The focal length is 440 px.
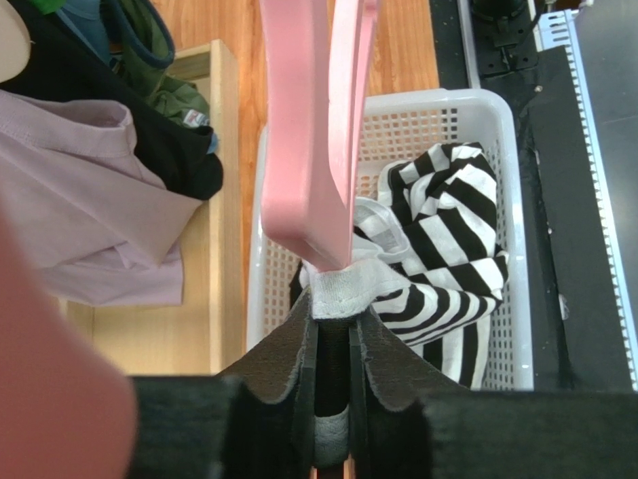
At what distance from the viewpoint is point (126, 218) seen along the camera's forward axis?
1.368 feet

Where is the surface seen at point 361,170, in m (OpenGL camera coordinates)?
(0.054, 0.087, -0.558)

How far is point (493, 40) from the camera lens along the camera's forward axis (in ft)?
1.788

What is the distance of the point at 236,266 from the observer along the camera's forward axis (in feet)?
1.876

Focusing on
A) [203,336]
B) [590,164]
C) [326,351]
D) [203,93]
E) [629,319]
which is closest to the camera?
[326,351]

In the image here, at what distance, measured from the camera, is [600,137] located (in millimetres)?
488

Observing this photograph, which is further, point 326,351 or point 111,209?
point 111,209

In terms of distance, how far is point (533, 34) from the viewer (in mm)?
533

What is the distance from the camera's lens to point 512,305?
0.393 meters

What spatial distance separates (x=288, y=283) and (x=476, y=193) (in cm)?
22.1

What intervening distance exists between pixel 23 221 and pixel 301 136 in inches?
16.98

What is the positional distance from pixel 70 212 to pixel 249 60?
1.167ft

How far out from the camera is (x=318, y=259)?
0.303 feet

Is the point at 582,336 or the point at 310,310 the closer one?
the point at 310,310

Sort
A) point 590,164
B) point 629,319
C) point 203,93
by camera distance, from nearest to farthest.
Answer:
point 629,319
point 590,164
point 203,93

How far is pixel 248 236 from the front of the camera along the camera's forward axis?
1.939 feet

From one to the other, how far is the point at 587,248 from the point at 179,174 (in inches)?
17.93

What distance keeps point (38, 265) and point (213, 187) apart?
0.690 ft

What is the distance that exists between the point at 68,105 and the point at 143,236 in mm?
157

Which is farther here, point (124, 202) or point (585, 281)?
point (585, 281)

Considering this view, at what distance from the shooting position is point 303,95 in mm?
73

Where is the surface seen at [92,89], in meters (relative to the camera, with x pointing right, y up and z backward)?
(-0.175, 0.116, -0.347)

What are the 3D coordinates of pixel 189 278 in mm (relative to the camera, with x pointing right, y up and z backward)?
(-174, -53, -599)
